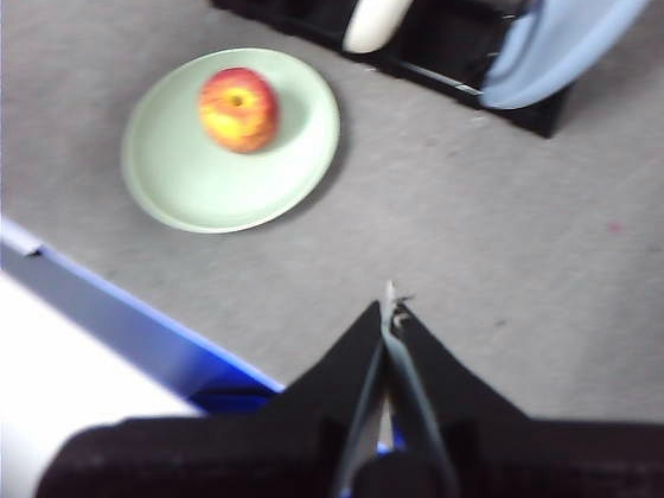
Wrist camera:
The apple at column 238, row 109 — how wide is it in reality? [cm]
The physical width of the apple at column 238, row 109 comes out to 6.7 cm.
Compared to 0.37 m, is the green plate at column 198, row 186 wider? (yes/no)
no
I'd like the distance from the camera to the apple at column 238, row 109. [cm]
Measured from the camera, the apple at column 238, row 109 is 46.1 cm away.
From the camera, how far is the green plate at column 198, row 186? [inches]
Looking through the camera, the green plate at column 198, row 186 is about 19.7 in away.
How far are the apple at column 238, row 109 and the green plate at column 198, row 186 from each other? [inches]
The estimated distance from the green plate at column 198, row 186 to the apple at column 238, row 109 is 3.5 in.
